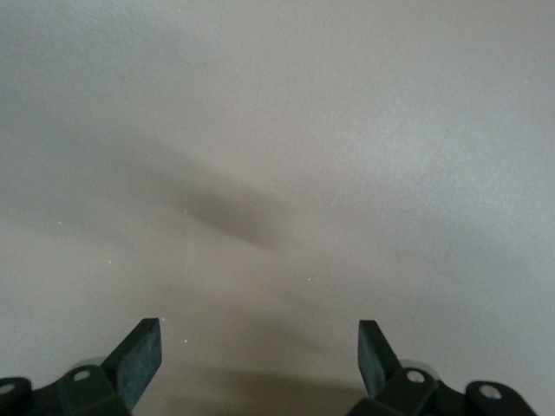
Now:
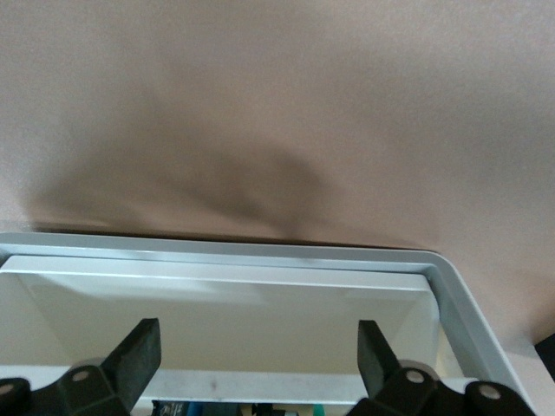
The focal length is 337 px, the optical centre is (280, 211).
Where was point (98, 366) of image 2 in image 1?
on the gripper
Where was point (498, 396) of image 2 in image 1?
on the gripper
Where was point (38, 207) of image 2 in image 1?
out of view
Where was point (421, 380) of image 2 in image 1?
on the gripper
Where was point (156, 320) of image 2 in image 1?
on the gripper
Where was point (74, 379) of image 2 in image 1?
on the gripper
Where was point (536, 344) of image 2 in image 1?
out of view
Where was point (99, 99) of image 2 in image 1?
out of view
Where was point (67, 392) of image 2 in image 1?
on the gripper
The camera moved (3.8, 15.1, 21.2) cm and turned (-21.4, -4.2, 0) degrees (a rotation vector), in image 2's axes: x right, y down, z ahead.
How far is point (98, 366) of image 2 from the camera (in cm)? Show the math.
In image 1: it moves with the camera, so can't triangulate
Depth ≈ 11.1 cm
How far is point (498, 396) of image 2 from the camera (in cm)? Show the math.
In image 1: it moves with the camera, so can't triangulate
Depth ≈ 9.4 cm
